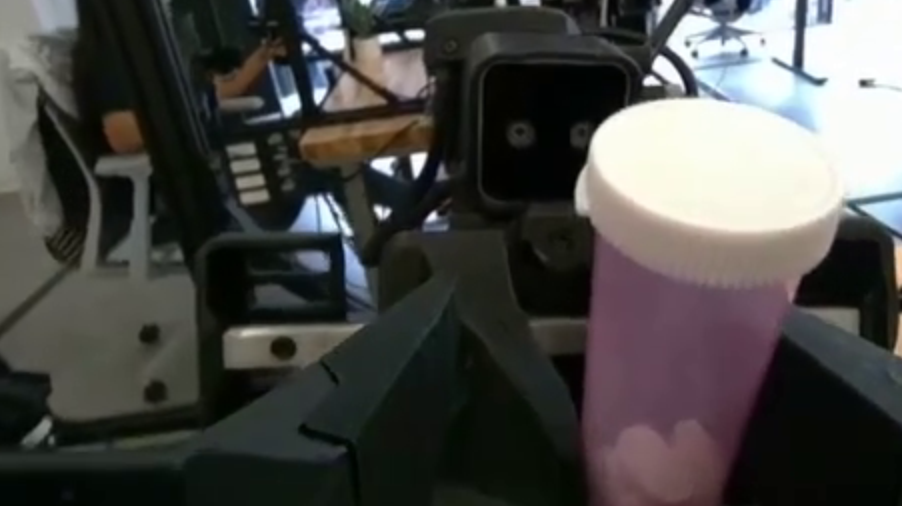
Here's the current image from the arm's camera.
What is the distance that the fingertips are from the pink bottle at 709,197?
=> ~50 mm
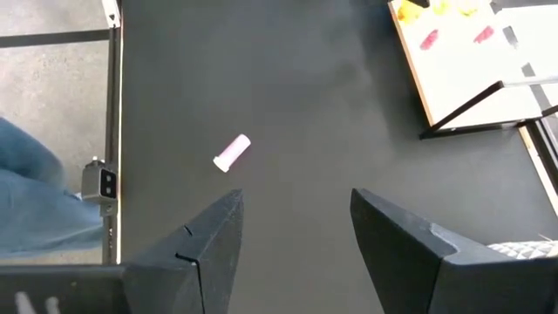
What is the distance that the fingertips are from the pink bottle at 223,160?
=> ~349 mm
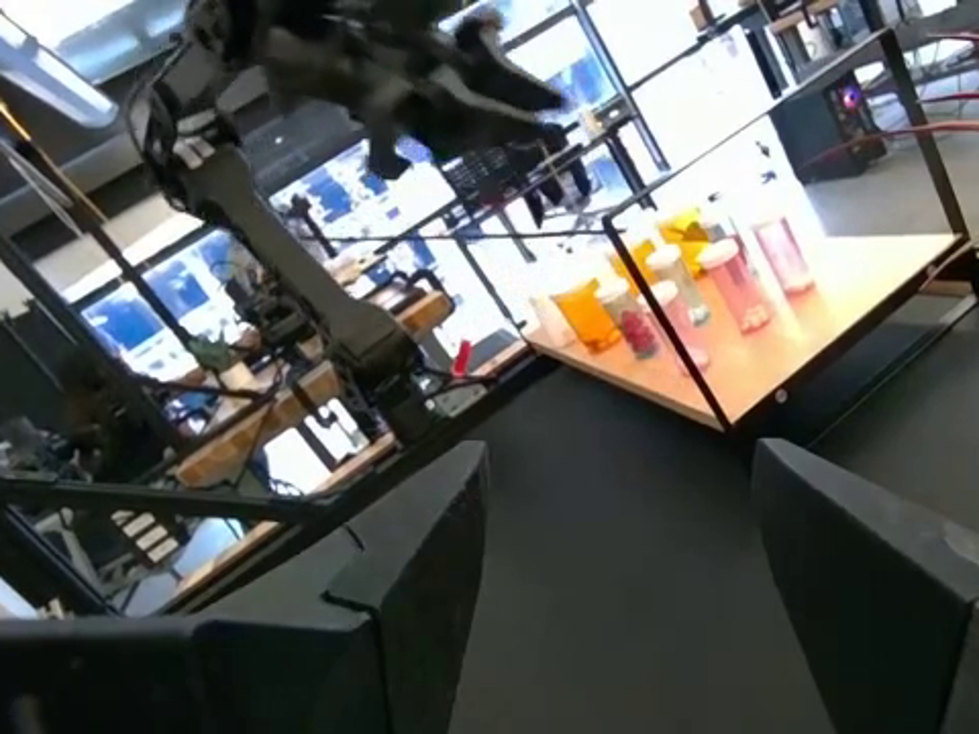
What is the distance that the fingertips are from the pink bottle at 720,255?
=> ~427 mm
